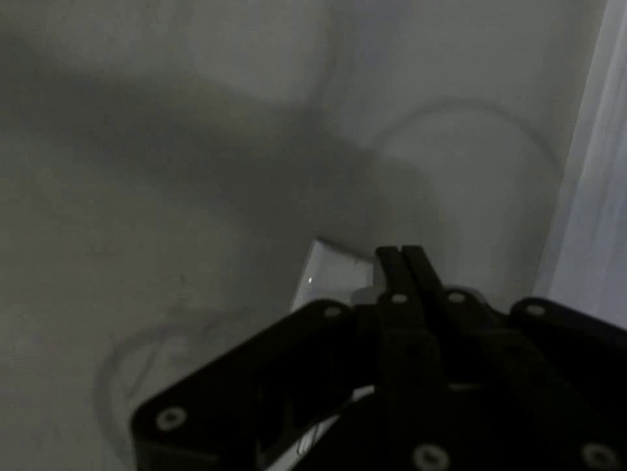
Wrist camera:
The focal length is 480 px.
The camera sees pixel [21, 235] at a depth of seventeen centimetres.
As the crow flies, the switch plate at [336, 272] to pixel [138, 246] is nine centimetres.
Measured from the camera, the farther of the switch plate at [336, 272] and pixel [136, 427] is the switch plate at [336, 272].
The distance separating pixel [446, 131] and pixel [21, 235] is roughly twenty centimetres.
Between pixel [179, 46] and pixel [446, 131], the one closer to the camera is pixel [179, 46].
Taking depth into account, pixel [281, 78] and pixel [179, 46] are four centimetres apart.
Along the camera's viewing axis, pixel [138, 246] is nineteen centimetres out.
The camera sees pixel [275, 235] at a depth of twenty-one centimetres.
